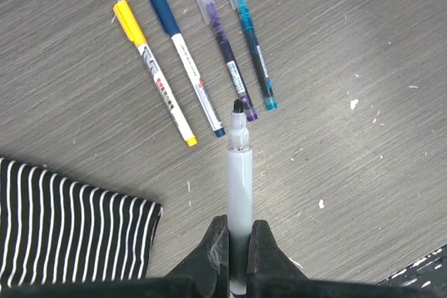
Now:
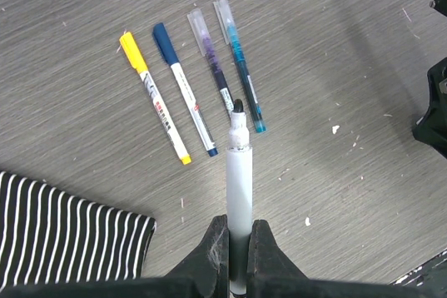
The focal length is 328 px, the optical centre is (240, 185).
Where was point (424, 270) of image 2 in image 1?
[443, 252]
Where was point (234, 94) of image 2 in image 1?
[242, 67]
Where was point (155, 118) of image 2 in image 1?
[156, 96]
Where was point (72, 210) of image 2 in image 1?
[74, 197]
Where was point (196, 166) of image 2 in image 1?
[202, 147]
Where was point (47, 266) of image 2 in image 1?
[55, 253]
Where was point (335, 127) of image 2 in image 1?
[353, 102]
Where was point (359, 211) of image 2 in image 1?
[377, 193]
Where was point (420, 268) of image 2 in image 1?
[440, 250]
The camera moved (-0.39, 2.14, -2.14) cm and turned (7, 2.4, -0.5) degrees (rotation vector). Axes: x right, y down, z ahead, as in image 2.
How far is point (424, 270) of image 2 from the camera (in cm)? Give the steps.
In image 1: (443, 252)
Lens distortion: small
Corrected for the turn = (443, 252) rotated by (-7, -2.4, 0.5) degrees = (430, 295)
Shift in y = 295 - 270 = 25 px
Pixels from centre = 295 - 185 = 110 px
Depth = (focal length × move down - pixels from centre × move ahead) / shift = (328 × 2.14 - 110 × (-2.14)) / 25 = (701.92 - (-235.4)) / 25 = 937.32 / 25 = 37.5 cm
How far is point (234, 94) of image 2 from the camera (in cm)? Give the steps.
In image 1: (242, 67)
Lens distortion: small
Corrected for the turn = (242, 67) rotated by (-7, -2.4, 0.5) degrees = (229, 110)
Shift in y = 110 - 94 = 16 px
Pixels from centre = 110 - 185 = -75 px
Depth = (focal length × move down - pixels from centre × move ahead) / shift = (328 × 2.14 - (-75) × (-2.14)) / 16 = (701.92 - 160.5) / 16 = 541.42 / 16 = 33.8 cm
